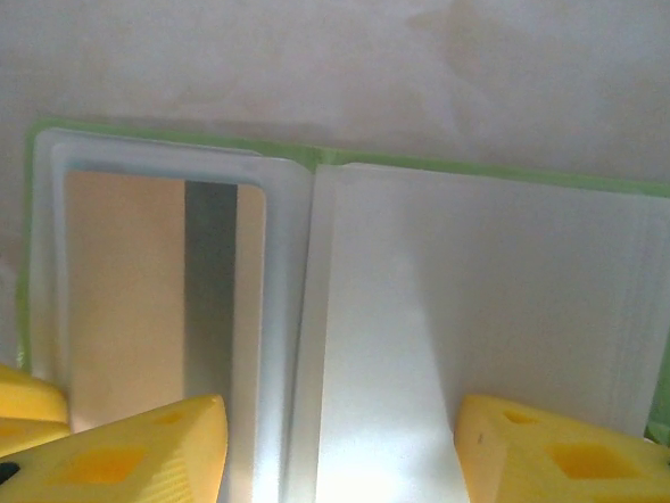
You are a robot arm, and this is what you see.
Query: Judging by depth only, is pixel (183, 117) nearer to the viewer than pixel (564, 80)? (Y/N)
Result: N
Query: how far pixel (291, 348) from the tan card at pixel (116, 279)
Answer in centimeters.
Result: 4.4
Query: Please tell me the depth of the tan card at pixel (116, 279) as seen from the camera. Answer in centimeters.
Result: 10.4
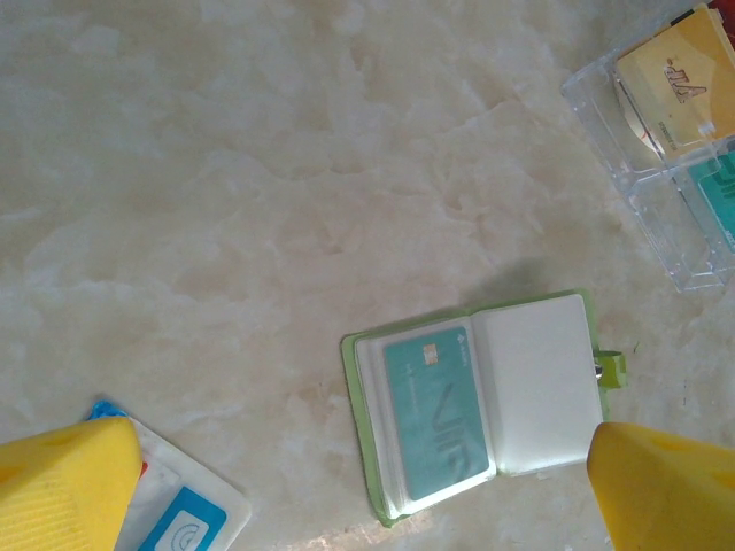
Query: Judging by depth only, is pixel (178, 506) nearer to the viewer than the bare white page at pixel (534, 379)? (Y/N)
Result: Y
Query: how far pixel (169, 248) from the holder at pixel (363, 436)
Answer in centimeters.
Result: 13.6
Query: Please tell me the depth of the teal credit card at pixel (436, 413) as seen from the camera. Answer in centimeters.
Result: 25.0
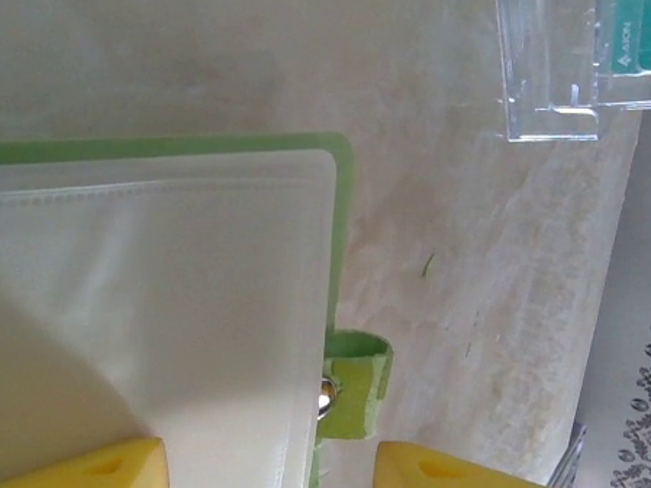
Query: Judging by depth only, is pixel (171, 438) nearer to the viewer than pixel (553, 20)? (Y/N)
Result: Y
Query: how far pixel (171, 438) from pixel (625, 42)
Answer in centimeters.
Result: 22.1
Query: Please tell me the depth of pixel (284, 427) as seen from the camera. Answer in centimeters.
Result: 10.5
